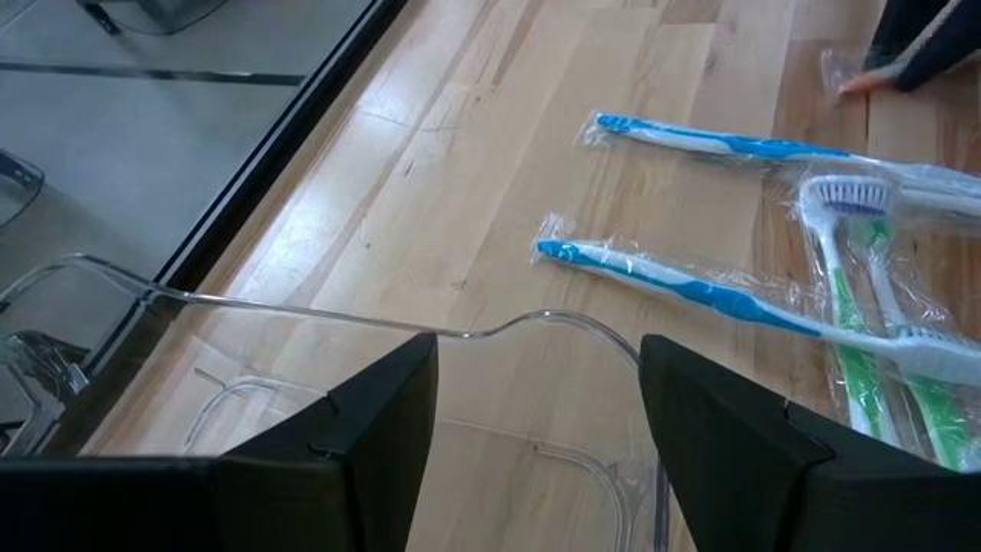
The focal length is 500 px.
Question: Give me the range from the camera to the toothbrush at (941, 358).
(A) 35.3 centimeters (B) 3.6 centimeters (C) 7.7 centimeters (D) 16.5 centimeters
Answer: D

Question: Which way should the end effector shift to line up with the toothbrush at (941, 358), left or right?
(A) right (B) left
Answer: A

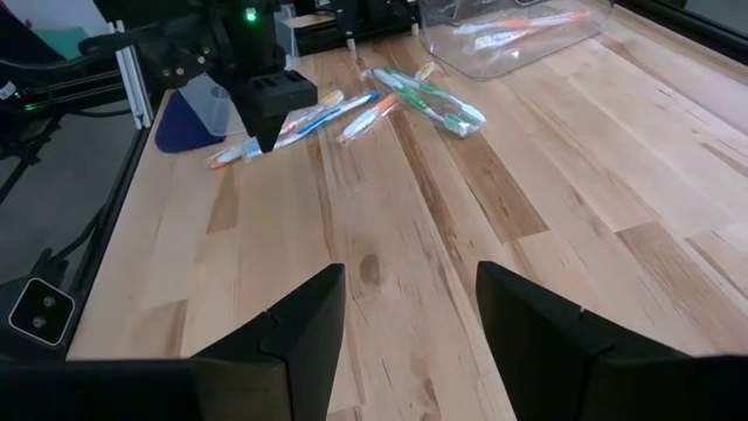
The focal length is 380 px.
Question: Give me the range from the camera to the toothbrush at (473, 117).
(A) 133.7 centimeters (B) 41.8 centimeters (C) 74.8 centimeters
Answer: B

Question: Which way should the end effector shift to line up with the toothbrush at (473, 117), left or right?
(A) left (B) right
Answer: B

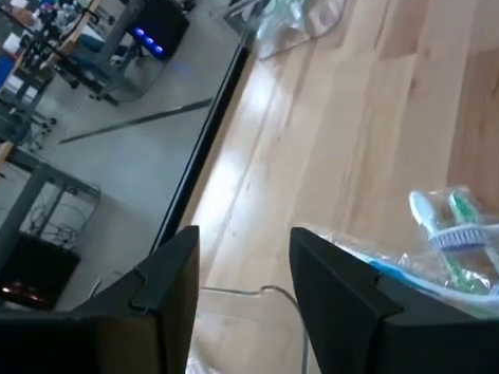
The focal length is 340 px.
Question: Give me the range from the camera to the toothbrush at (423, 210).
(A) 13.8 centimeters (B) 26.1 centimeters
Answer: B

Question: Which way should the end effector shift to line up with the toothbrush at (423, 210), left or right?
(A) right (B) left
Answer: A

